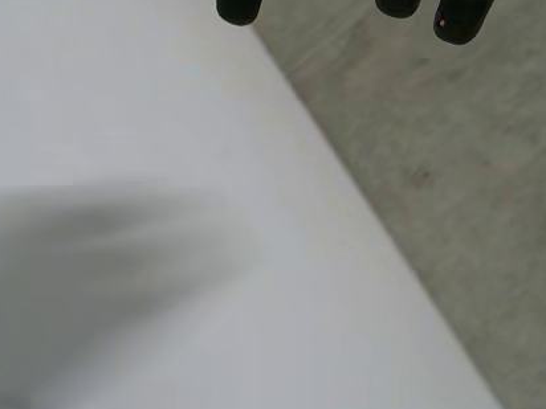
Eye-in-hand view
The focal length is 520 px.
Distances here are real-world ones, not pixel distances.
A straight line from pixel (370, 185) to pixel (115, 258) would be 436 millimeters long.
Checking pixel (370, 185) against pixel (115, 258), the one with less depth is pixel (115, 258).
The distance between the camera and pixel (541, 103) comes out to 563 millimeters.
